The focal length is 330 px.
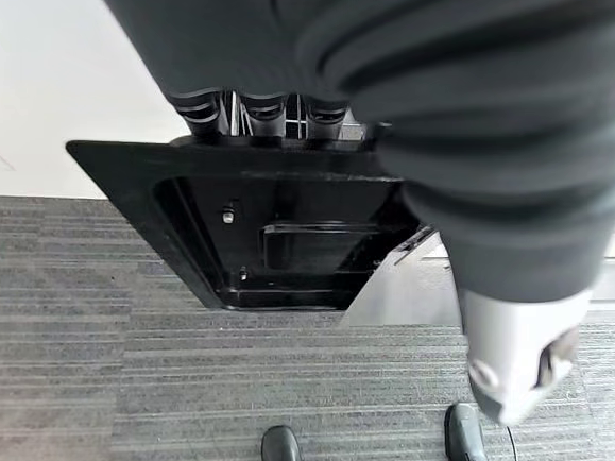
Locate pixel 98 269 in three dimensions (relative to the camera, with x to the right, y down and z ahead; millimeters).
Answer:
(-420, 80, 668)

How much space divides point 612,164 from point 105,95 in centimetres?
58.1

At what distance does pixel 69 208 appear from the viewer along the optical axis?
718mm

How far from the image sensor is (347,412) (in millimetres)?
593

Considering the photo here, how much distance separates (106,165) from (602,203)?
0.145 meters

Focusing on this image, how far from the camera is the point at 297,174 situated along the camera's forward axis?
0.127 metres

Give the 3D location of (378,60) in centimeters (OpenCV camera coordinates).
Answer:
(1.1, -2.7, 5.3)

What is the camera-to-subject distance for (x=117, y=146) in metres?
0.120

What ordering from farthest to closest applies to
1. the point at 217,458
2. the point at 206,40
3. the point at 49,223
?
1. the point at 49,223
2. the point at 217,458
3. the point at 206,40

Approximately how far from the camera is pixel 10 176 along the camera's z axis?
26.36 inches

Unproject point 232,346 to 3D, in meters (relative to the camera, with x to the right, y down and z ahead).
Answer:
(-0.149, 0.228, 0.626)

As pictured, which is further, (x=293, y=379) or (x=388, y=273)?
(x=293, y=379)

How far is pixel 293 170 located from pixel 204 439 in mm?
614

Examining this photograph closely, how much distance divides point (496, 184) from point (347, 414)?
2.135 feet

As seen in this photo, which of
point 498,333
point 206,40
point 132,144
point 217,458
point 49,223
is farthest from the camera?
point 49,223

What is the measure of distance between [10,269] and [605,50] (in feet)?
2.883

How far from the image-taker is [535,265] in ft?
0.196

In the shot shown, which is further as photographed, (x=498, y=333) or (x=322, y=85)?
(x=498, y=333)

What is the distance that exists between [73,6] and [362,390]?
0.698 m

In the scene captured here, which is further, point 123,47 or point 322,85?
point 123,47

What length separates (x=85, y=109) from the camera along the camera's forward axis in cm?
51.4

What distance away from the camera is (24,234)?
0.687 meters

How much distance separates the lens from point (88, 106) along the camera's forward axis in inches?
19.98
